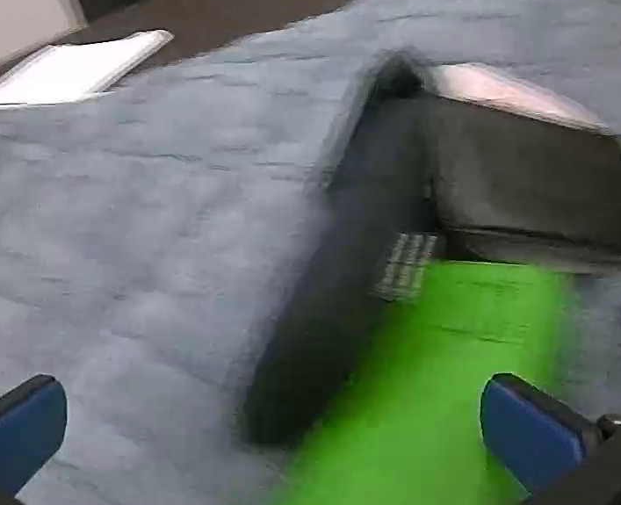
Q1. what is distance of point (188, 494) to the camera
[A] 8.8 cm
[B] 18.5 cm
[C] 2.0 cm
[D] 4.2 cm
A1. [B] 18.5 cm

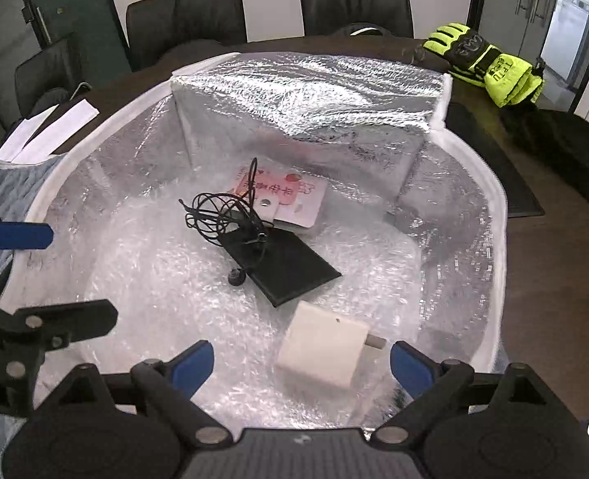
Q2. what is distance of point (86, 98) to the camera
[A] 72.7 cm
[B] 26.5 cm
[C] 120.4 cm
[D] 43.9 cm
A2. [A] 72.7 cm

